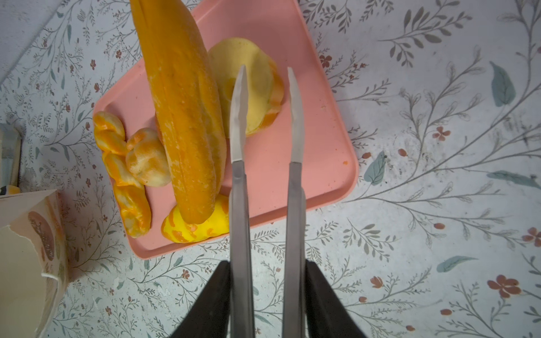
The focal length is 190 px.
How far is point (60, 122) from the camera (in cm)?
40.2
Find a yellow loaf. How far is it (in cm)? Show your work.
Pixel: (179, 73)
Opposite edges: (156, 114), (219, 99)
Size in the image = sqrt((219 - 156)^2 + (114 - 99)^2) = 65 px
Physical size: about 4.7 cm
Depth = focal length * physical size / size in the image = 190 * 4.7 / 65 = 13.7 cm
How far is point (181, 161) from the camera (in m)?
0.151
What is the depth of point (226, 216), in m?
0.229
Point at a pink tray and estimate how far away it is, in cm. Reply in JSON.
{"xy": [265, 21], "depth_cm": 21.8}
